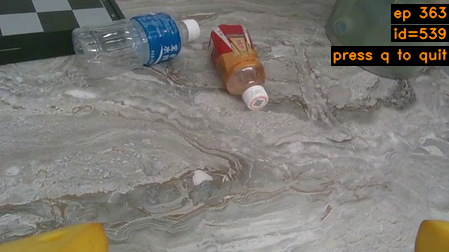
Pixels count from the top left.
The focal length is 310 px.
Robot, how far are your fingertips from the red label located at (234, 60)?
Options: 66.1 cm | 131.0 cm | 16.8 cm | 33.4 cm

33.4 cm

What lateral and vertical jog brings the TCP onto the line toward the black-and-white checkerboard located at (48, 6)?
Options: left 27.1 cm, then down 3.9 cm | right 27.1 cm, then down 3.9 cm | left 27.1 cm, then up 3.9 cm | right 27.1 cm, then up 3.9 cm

left 27.1 cm, then up 3.9 cm

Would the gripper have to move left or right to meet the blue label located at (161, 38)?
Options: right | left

left

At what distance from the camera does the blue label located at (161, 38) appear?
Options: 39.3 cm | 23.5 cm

39.3 cm

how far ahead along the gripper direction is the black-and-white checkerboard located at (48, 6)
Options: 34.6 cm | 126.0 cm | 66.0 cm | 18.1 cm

34.6 cm

